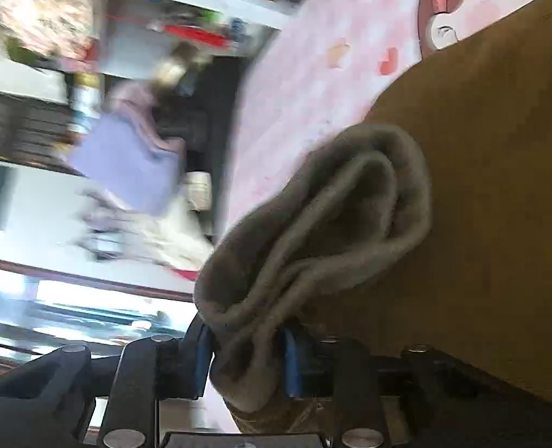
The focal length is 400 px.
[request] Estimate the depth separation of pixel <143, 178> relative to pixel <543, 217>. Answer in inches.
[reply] Pixel <143, 178> is farther by 23.3 inches.
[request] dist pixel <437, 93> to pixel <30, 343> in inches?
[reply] They're about 119.5 inches apart.
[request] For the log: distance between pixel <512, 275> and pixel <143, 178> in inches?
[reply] Around 27.1 inches, point to point.
